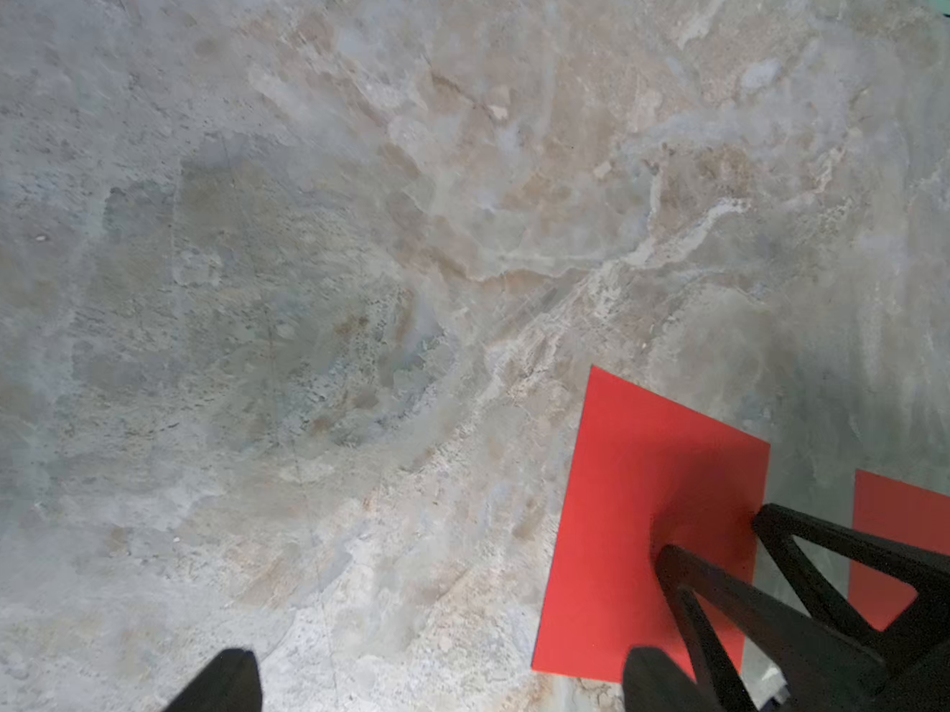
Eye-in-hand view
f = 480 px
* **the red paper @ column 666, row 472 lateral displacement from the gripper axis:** 10.7 cm right.
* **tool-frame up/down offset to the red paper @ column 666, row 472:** 4.4 cm down.
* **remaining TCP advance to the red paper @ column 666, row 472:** 12.7 cm.
